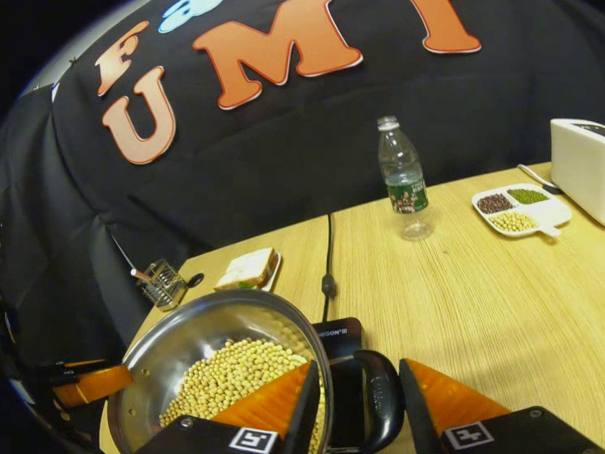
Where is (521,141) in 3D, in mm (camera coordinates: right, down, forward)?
(559, -287, 484)

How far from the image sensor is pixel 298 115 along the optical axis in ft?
1.90

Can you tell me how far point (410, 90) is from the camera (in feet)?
1.64

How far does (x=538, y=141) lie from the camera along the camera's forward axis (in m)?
0.47

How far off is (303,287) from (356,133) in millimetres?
418

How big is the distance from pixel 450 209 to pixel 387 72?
1.261 ft

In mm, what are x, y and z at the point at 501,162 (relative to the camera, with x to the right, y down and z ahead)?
(513, -216, 532)

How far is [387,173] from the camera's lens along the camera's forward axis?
37.4cm

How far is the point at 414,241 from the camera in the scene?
0.41 m

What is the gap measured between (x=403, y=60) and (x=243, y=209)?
61.0cm

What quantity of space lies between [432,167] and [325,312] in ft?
1.64

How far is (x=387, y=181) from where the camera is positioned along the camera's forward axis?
38.1 cm

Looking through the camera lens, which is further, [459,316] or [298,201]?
[298,201]

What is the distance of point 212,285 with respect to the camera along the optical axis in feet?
1.77

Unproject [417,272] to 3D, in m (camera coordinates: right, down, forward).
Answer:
(0.163, 0.073, 0.344)

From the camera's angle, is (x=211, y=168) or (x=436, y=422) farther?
(x=211, y=168)

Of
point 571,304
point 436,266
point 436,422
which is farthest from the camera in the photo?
point 436,266

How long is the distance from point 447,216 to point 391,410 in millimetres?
433

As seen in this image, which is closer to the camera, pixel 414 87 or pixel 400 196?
pixel 400 196

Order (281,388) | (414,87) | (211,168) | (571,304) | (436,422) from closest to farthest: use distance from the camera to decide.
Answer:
(436,422) → (281,388) → (571,304) → (414,87) → (211,168)

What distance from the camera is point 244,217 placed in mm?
760

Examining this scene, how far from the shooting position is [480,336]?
8.14 inches

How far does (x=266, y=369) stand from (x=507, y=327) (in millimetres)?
254
